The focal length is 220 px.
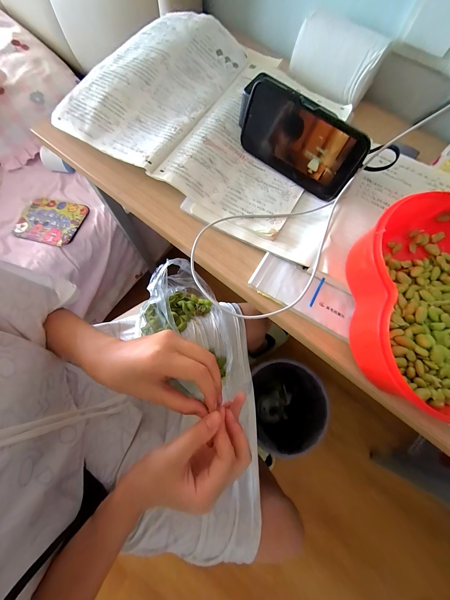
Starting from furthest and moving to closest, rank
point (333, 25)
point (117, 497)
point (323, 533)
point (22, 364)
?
point (323, 533), point (333, 25), point (22, 364), point (117, 497)

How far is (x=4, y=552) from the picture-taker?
19.9cm

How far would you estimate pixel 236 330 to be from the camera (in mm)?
482

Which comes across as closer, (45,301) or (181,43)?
(45,301)

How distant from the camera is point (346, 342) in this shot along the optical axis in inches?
10.37

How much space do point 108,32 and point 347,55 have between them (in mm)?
627

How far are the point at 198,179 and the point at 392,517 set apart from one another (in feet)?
3.884

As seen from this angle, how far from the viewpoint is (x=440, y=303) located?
0.790ft

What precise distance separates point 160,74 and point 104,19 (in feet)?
1.409

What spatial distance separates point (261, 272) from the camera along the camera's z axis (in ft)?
0.941

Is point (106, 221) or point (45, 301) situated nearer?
point (45, 301)

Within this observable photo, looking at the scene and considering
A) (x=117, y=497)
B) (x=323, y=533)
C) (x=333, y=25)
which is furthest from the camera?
(x=323, y=533)

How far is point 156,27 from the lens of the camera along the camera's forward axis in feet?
1.222

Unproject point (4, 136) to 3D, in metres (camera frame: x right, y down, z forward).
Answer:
(-0.627, -0.464, 0.628)

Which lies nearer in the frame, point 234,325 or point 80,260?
point 234,325

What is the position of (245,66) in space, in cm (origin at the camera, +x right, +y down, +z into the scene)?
(3.6, -39.8, 37.7)

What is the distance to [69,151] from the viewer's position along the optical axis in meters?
0.344

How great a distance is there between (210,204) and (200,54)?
265mm

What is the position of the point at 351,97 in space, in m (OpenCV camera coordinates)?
(0.207, -0.332, 0.361)

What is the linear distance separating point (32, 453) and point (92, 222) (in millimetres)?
547

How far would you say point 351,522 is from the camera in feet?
2.578

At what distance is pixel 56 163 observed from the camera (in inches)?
25.59

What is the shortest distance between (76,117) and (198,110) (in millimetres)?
183
